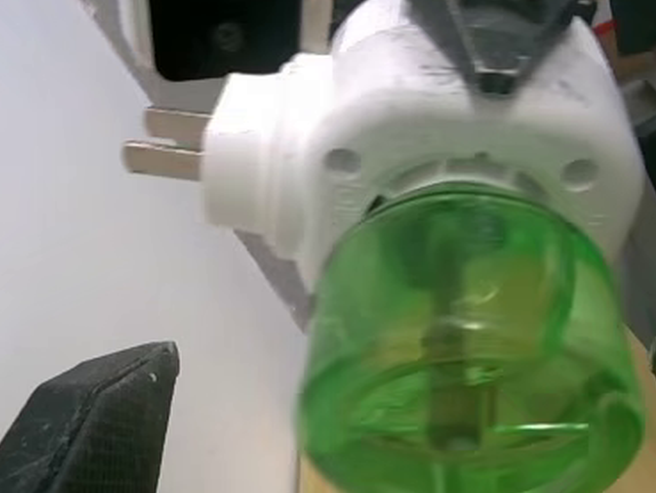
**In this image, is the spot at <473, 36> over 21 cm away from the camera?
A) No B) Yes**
A

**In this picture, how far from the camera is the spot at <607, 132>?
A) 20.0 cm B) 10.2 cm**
B

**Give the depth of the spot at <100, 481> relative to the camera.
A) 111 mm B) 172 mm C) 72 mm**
C

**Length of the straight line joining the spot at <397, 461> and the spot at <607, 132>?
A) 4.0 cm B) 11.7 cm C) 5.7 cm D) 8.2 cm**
C

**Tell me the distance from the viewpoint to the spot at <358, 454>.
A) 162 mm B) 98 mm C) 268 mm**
B

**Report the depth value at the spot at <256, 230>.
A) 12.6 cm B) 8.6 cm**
A

